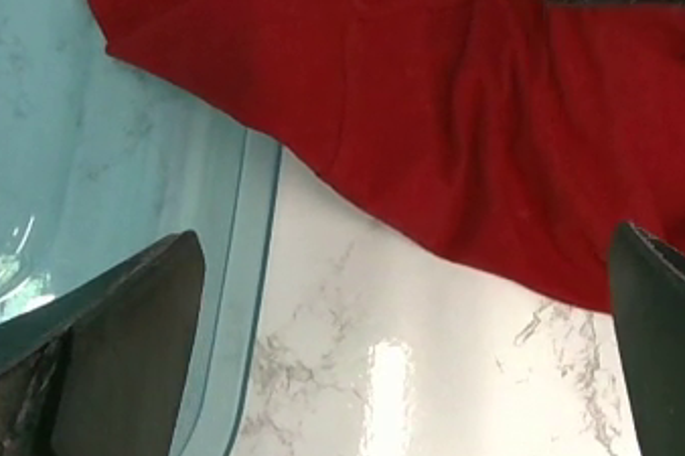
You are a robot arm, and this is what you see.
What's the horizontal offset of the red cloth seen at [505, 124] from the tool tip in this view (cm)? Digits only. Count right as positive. 4.5
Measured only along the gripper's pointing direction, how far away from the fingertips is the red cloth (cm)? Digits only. 15.9
